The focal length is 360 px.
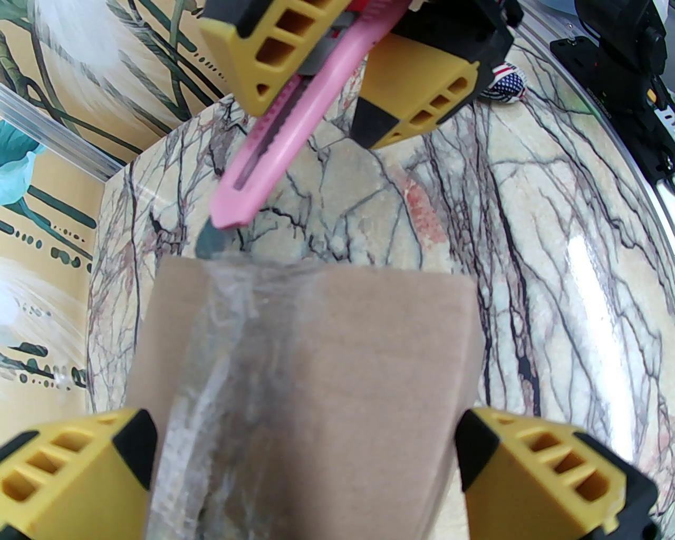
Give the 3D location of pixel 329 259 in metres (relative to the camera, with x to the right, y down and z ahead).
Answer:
(0.020, 0.000, 0.304)

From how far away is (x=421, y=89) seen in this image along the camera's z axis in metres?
0.12

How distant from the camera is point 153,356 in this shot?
0.13 meters

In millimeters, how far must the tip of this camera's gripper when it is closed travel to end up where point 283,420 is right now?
2

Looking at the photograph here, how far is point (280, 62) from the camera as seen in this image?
0.09 meters

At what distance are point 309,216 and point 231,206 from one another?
0.696 feet

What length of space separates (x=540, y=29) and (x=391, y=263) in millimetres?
355

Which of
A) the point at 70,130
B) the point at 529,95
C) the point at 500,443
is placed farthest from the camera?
the point at 70,130

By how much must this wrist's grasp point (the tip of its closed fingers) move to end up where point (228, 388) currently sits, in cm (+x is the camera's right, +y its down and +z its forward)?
(-2.0, -0.5, 1.3)

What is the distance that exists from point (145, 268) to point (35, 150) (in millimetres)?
352

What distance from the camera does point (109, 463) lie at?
0.209ft

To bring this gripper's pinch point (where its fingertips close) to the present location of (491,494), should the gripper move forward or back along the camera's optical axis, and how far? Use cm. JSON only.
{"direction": "back", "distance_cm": 2.7}

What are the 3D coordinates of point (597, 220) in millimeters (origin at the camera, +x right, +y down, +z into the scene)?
(231, -31, 200)

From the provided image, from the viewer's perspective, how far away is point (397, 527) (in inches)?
2.74

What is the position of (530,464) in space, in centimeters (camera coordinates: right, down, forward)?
(4.9, 4.5, 5.3)

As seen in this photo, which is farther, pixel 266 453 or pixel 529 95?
pixel 529 95

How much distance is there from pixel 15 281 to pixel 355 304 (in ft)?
1.74

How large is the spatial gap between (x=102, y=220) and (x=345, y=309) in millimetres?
576

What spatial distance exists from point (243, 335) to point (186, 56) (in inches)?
20.12

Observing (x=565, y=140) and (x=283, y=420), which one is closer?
(x=283, y=420)

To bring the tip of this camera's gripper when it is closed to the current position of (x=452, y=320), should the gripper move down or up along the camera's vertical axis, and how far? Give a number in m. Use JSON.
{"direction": "up", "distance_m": 0.029}

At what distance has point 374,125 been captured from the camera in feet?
0.47

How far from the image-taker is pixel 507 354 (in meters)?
0.21

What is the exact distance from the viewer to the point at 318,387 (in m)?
0.09

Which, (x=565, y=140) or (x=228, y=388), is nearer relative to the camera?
(x=228, y=388)

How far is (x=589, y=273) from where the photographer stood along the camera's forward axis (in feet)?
0.64

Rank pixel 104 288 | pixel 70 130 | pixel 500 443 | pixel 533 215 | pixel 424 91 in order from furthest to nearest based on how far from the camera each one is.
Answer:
pixel 70 130 → pixel 104 288 → pixel 533 215 → pixel 424 91 → pixel 500 443
